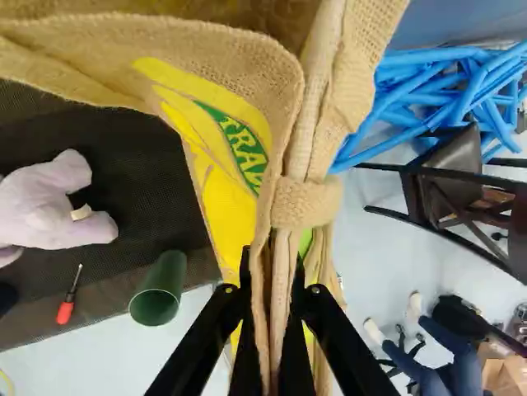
(1) Planning a pinch grasp on the green cup: how wide is it?
Solution: 0.086 metres
(2) Guess how far the green cup is from the lens.
Solution: 0.419 metres
(3) What is the depth value of the red screwdriver?
Solution: 0.474 metres
